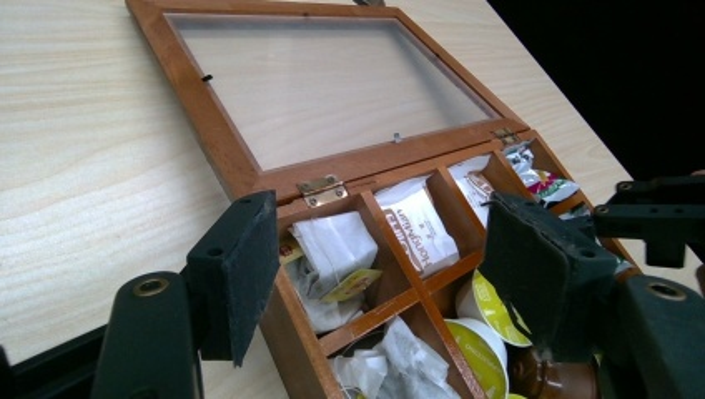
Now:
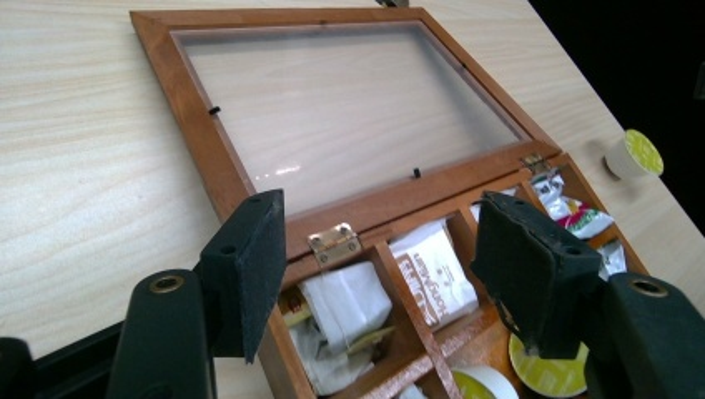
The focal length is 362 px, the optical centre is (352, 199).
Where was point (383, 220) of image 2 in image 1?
[367, 173]
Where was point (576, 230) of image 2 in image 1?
[546, 195]
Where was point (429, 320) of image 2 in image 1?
[414, 267]
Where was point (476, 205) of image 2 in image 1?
[453, 167]
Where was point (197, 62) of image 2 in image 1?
[189, 40]
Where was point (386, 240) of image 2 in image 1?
[371, 190]
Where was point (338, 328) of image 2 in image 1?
[328, 263]
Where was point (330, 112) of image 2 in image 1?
[314, 93]
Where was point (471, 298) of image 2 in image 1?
[452, 251]
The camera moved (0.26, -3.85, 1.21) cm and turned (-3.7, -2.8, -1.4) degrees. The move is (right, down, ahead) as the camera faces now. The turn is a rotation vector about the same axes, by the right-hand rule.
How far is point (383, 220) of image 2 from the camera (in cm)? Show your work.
Same point in image 1: (367, 173)
Lens distortion: small
Corrected for the turn = (367, 173) rotated by (3.7, 2.8, 1.4) degrees = (386, 150)
Shift in y = 150 - 220 = -70 px
Pixels from centre = 150 - 199 = -49 px
Depth = (focal length × move down - pixels from centre × move ahead) / shift = (362 × (-3.85) - (-49) × 1.21) / (-70) = (-1393.7 - (-59.29)) / (-70) = -1334.41 / (-70) = 19.1 cm
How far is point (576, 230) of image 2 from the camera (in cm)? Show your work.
Same point in image 1: (546, 195)
Lens distortion: small
Corrected for the turn = (546, 195) rotated by (3.7, 2.8, 1.4) degrees = (570, 176)
Shift in y = 176 - 230 = -54 px
Pixels from centre = 176 - 199 = -23 px
Depth = (focal length × move down - pixels from centre × move ahead) / shift = (362 × (-3.85) - (-23) × 1.21) / (-54) = (-1393.7 - (-27.83)) / (-54) = -1365.87 / (-54) = 25.3 cm
